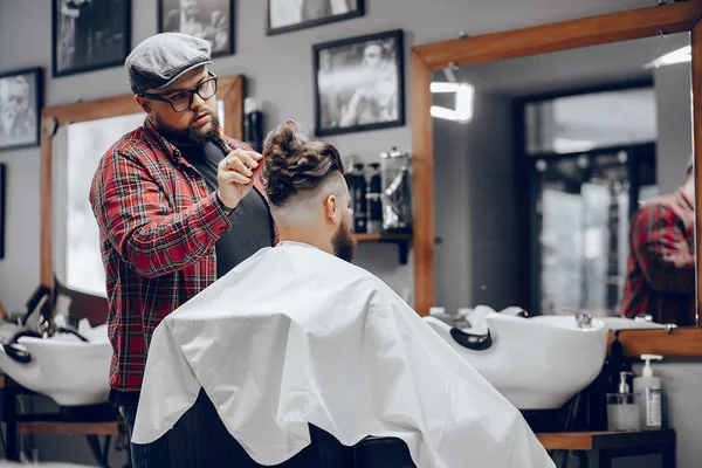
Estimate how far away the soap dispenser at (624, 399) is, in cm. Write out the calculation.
Edge pixels: (621, 371), (624, 431)
True span ≈ 18.3 cm
Span in the image = √((624 − 621)² + (431 − 371)²) = 60 px
Focal length ≈ 930 px
Depth = focal length × true span / span in the image = 930 × 18.3 / 60 = 283.6 cm
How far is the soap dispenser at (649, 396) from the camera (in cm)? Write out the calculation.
Edge pixels: (648, 353), (647, 429)
True span ≈ 23.4 cm
Span in the image = √((648 − 647)² + (429 − 353)²) = 76 px
Depth = focal length × true span / span in the image = 930 × 23.4 / 76 = 286.3 cm
